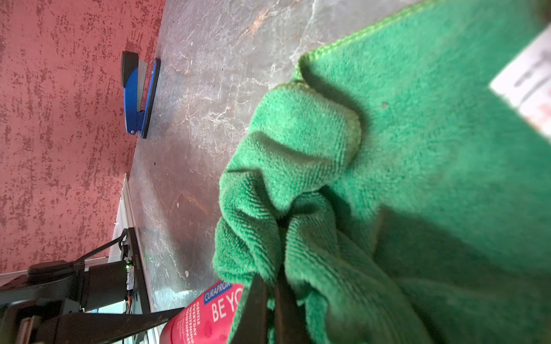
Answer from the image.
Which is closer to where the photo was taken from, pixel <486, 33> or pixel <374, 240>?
Pixel <486, 33>.
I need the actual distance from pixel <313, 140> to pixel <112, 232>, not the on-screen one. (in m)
0.767 meters.
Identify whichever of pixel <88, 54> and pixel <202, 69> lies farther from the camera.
Pixel <88, 54>.
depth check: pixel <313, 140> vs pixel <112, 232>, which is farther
Pixel <112, 232>.
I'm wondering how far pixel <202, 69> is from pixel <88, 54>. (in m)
0.387 meters.
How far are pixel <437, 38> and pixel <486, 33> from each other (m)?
0.013 meters.
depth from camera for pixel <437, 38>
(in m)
0.070 meters.
